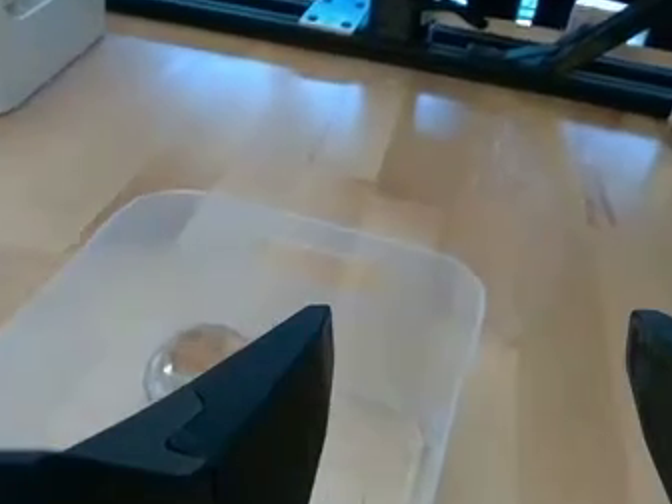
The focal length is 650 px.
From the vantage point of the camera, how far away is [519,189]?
42.8 cm

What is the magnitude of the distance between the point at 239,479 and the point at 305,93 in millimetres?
464

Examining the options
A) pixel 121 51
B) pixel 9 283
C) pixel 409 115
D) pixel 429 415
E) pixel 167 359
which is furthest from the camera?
pixel 121 51

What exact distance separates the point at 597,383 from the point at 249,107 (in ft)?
1.021

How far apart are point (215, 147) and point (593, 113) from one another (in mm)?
315

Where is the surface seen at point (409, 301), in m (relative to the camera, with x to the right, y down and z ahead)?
(0.039, 0.025, 0.338)

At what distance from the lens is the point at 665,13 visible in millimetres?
487

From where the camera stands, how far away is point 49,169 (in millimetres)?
403

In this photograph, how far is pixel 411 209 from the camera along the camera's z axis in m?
0.400

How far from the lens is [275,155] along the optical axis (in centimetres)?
43.4

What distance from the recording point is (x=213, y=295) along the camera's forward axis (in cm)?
33.1

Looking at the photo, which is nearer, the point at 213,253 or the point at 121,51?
the point at 213,253

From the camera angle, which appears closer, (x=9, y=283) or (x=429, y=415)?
(x=429, y=415)

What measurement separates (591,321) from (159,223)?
242 millimetres

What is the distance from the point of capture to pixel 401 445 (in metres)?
0.271

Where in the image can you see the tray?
(285, 311)

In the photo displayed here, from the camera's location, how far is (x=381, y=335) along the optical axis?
31.7 centimetres

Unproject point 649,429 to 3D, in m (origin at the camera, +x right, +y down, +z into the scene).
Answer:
(0.047, 0.026, 0.092)
